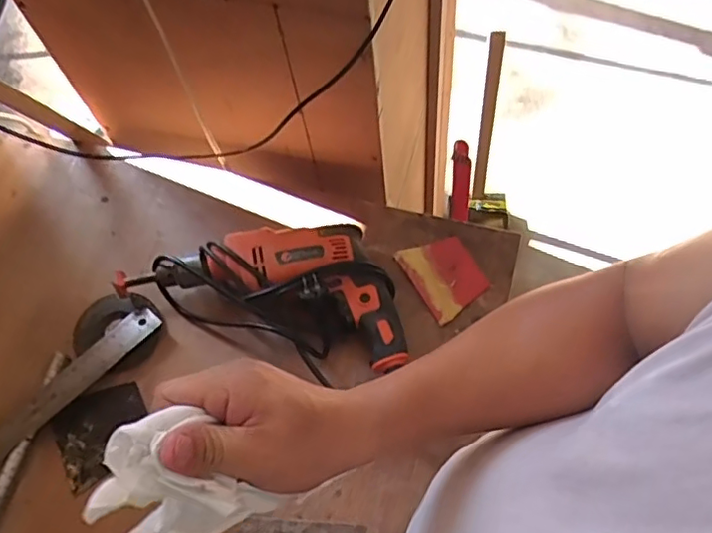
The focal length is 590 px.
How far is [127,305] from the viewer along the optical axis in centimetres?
72.8

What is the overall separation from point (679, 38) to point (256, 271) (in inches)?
89.97

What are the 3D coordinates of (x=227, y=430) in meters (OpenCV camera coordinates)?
(-0.066, 0.086, 0.308)

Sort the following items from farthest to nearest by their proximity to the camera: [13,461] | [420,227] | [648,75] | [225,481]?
1. [648,75]
2. [420,227]
3. [13,461]
4. [225,481]

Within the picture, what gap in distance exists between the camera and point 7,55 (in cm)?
240.7

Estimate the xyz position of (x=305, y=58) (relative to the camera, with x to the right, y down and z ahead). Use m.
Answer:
(-0.052, -0.226, 0.685)

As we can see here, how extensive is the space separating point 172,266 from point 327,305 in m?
0.185

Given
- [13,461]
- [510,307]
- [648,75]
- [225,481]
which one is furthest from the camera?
[648,75]

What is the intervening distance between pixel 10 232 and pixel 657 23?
2449mm

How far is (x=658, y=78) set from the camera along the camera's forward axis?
86.02 inches

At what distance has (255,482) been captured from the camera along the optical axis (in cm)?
31.4

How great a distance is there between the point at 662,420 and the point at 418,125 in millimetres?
876

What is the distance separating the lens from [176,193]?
83.1 cm

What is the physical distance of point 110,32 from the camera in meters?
0.736

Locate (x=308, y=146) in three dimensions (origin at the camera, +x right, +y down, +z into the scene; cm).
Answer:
(-5.9, -15.5, 80.9)

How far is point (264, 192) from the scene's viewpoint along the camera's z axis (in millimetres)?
810

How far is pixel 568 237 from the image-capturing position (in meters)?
2.522

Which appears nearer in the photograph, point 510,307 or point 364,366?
point 510,307

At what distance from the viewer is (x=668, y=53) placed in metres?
2.187

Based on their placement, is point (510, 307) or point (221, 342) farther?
point (221, 342)

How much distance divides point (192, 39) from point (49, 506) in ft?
1.683

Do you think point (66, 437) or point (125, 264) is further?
point (125, 264)

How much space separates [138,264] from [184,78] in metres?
0.231
